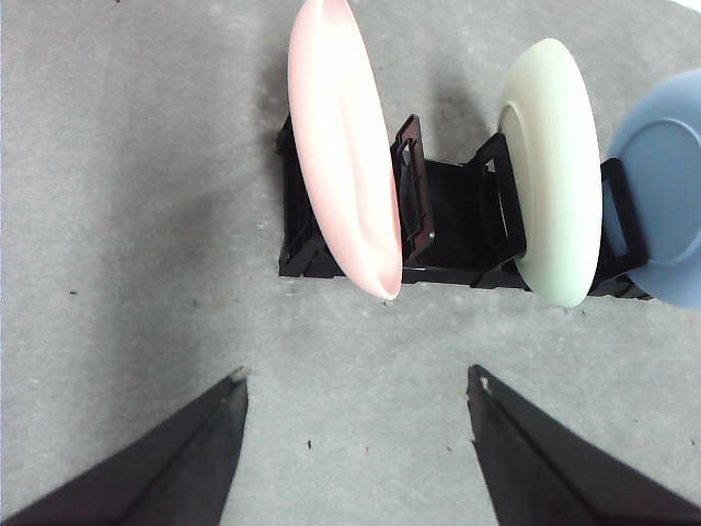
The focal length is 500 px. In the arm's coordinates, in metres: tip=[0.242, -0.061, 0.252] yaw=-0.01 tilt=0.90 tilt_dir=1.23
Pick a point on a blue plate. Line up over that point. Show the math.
Blue plate: pixel (658, 139)
Where the gripper would land: (222, 467)
Offset right in the picture ≈ 0.298 m
Offset up in the picture ≈ 0.246 m
Picture right, in the arm's axes = (cos(yaw), sin(yaw)) = (cos(-0.01), sin(-0.01)) = (1.000, -0.010)
Picture up, in the arm's axes = (-sin(yaw), cos(yaw)) = (0.010, 1.000)
Move = offset right × picture right + offset up × picture up = 0.298 × (1.000, -0.010) + 0.246 × (0.010, 1.000) = (0.300, 0.243) m
Goal = tip + move = (0.242, -0.061) + (0.300, 0.243) = (0.542, 0.182) m
Length of the move = √(0.300² + 0.243²) = 0.386 m
Lined up to begin with (within 0.02 m)? 0.386 ≥ 0.02, so no
